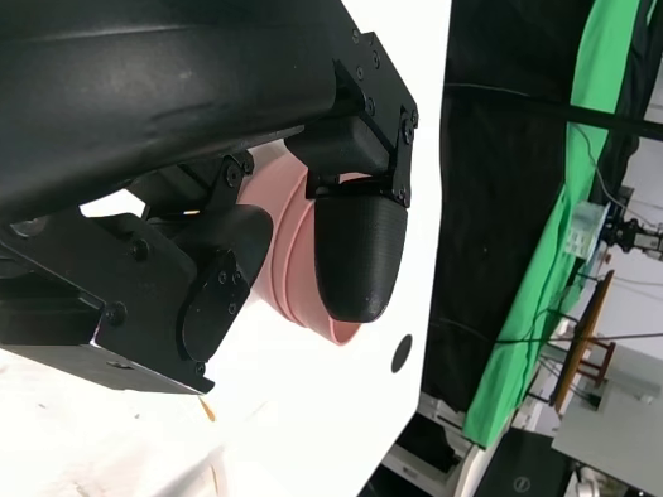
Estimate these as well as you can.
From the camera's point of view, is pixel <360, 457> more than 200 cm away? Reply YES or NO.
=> NO.
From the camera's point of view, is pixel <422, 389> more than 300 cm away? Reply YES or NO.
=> NO.
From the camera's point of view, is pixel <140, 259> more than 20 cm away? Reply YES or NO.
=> NO.
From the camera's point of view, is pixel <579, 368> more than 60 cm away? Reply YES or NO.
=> YES.
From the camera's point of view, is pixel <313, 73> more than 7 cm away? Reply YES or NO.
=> YES.
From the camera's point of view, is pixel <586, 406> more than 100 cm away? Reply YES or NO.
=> YES.
